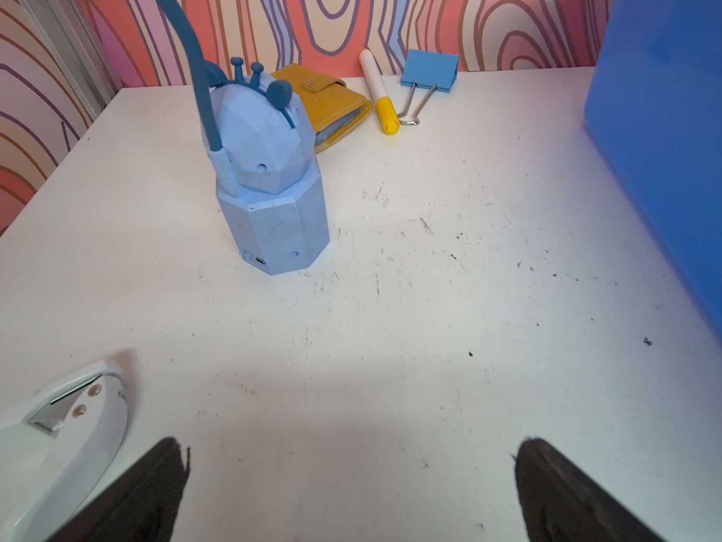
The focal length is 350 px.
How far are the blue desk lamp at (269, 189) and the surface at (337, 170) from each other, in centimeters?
11

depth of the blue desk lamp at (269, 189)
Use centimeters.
17

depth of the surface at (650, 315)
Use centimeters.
20

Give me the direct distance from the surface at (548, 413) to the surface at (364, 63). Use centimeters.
34

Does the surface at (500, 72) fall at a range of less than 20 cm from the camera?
No

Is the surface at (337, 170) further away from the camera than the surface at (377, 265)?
Yes

